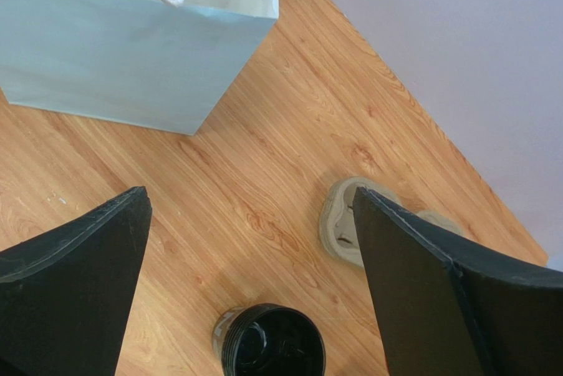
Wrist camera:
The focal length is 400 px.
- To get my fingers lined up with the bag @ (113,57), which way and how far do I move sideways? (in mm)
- left: 112mm
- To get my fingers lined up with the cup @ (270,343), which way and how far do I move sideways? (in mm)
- right: 18mm
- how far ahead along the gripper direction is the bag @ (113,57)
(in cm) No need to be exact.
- 18cm
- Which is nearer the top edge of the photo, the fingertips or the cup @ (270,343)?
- the fingertips
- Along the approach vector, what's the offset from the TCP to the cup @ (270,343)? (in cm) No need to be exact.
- 3cm
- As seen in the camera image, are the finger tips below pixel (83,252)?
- no
